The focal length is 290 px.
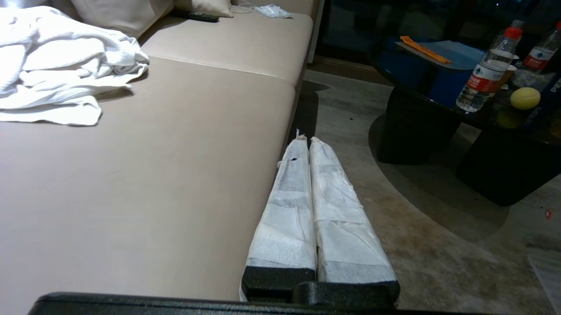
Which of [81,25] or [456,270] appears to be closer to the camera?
[81,25]

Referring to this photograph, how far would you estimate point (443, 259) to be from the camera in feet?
3.022

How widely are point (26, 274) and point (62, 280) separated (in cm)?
3.7

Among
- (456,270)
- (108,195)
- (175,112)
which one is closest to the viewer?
(108,195)

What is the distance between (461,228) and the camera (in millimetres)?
1037

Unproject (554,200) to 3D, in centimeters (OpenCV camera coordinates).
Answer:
(121.3, 16.5, 124.2)

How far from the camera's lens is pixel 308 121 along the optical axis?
4.825ft

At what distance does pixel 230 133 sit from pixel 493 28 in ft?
7.537

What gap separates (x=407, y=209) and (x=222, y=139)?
84.0 cm

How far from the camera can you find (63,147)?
44.5 cm

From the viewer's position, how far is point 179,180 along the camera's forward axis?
42.6cm

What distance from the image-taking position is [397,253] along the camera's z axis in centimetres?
91.8

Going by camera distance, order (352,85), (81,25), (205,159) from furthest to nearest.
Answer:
1. (352,85)
2. (81,25)
3. (205,159)

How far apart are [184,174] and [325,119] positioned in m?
1.181

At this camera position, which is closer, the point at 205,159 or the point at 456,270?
the point at 205,159

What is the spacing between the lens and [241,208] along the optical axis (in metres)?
0.409

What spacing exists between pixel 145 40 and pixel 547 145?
1167 mm

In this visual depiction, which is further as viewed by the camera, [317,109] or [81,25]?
[317,109]

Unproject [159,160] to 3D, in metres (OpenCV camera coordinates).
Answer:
(-0.190, -0.004, 0.451)

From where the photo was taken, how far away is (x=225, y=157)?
48.3 centimetres

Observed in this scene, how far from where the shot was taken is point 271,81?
0.778m

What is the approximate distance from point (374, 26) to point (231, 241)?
2.161 metres

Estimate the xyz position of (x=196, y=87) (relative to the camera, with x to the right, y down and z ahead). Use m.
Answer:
(-0.197, -0.179, 0.671)
